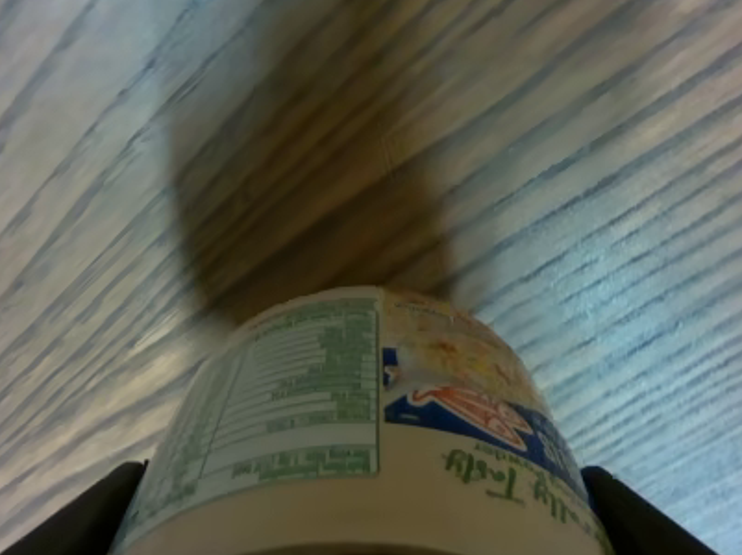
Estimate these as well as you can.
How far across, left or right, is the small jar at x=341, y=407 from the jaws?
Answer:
Something like 3 mm to the left.
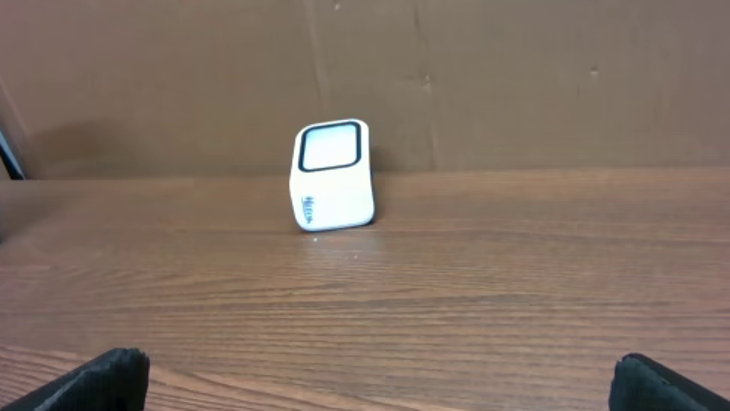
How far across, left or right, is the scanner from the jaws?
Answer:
Something like 54 mm to the left.
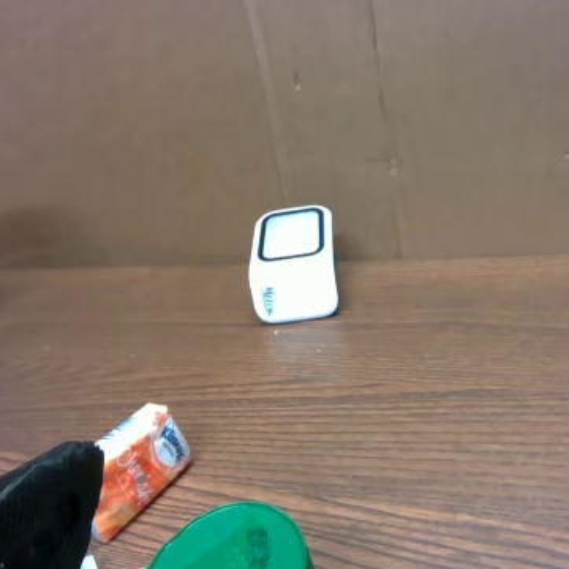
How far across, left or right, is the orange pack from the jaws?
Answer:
Something like 139 mm to the left.
